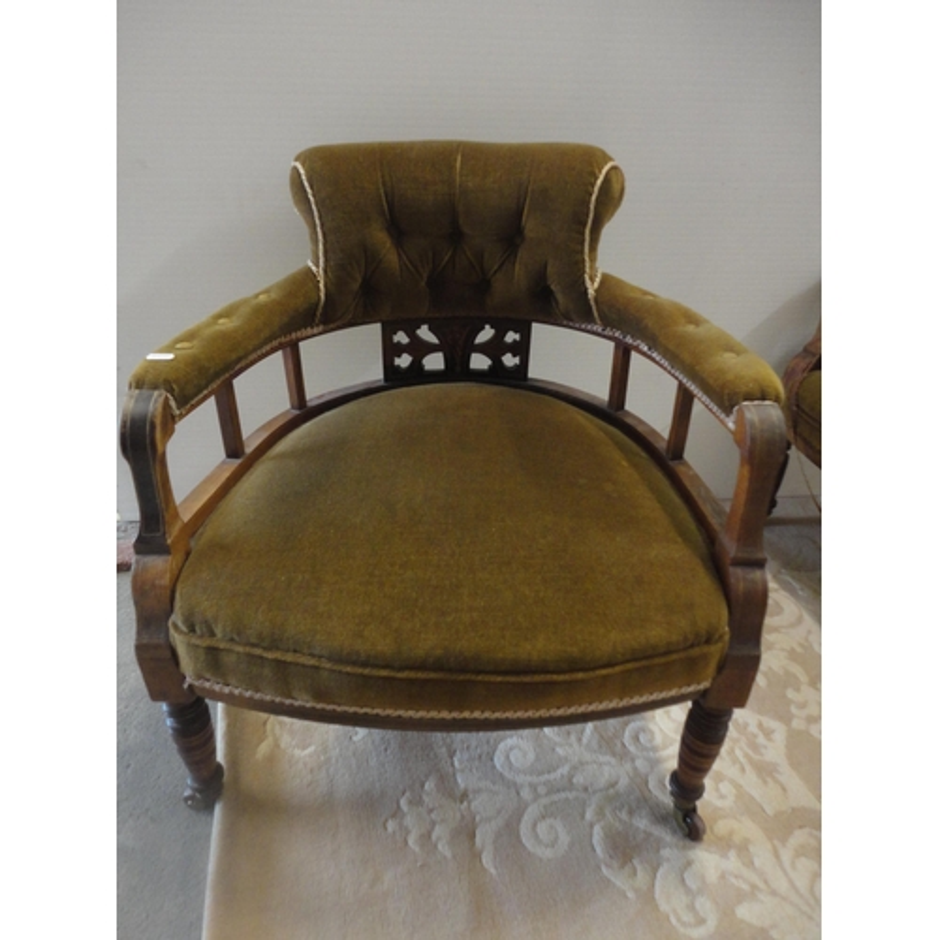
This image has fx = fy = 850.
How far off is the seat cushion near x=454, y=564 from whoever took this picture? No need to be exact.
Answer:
78 centimeters
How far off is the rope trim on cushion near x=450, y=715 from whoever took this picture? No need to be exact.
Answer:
78 centimeters
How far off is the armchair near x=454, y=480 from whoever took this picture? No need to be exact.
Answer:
89 centimeters
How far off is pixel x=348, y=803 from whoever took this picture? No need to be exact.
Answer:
102 centimeters
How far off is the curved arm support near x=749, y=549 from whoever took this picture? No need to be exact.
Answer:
79 centimeters
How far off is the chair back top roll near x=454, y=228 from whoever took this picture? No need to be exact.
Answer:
105 centimeters
